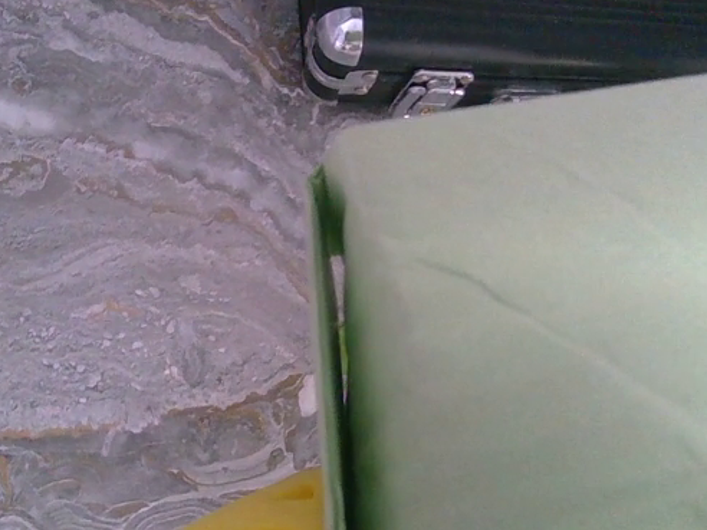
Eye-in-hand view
camera-nearest of the spot at <699, 365> and the spot at <187, 33> = spot at <699, 365>
camera range to the spot at <242, 128> (centimetres) = 26.3
camera-to-spot at <111, 395> distance (centimetres) = 23.5
estimated 3D distance, the spot at <242, 128> to the spot at <447, 310> (centimetres) = 21.1
